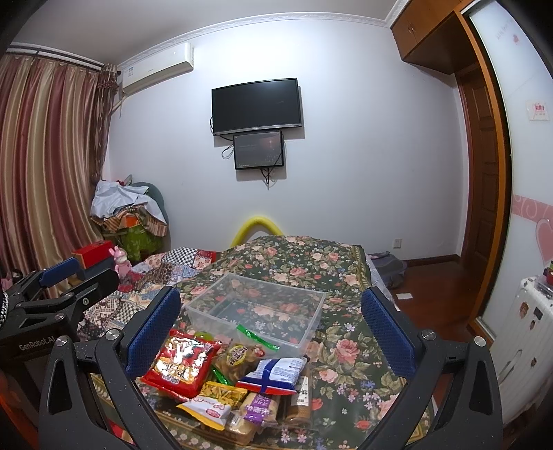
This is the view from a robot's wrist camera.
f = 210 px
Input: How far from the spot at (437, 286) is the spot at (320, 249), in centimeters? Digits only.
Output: 139.4
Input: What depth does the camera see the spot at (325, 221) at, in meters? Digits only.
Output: 1.765
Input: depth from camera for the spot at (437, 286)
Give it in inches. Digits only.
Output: 54.9
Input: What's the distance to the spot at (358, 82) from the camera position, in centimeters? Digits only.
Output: 139.1
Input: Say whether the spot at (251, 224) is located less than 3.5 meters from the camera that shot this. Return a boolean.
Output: true
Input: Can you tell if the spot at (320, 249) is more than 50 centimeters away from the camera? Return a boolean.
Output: true
